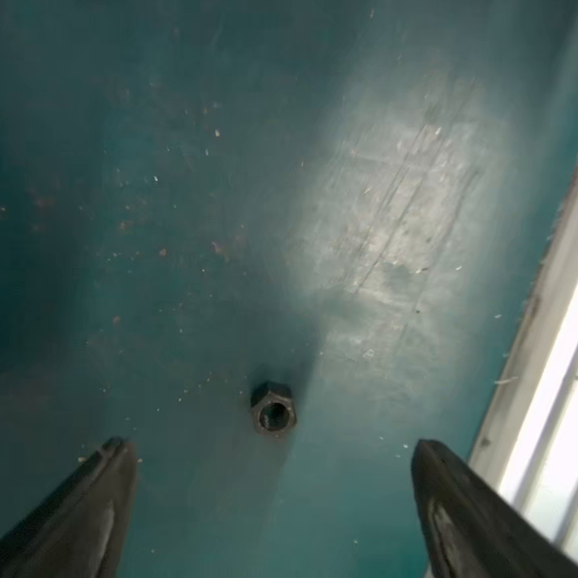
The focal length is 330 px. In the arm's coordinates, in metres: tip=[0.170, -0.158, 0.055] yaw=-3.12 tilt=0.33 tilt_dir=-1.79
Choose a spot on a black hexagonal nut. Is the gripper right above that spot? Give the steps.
Black hexagonal nut: at (271, 400)
Going straight down, the gripper lands at: (266, 385)
Offset right in the picture ≈ 0.002 m
Offset up in the picture ≈ -0.004 m
Picture right, in the arm's axes = (cos(yaw), sin(yaw)) = (cos(-3.12), sin(-3.12)) = (-1.000, -0.022)
Picture up, in the arm's axes = (-sin(yaw), cos(yaw)) = (0.022, -1.000)
Move = offset right * picture right + offset up * picture up = 0.002 * (-1.000, -0.022) + (-0.004) * (0.022, -1.000) = (-0.002, 0.004) m
Goal = tip + move = (0.170, -0.158) + (-0.002, 0.004) = (0.168, -0.154) m
Distance to move = sqrt((-0.002)^2 + 0.004^2) = 0.004 m
Lined up (within 0.02 m)? 0.004 < 0.02, so yes
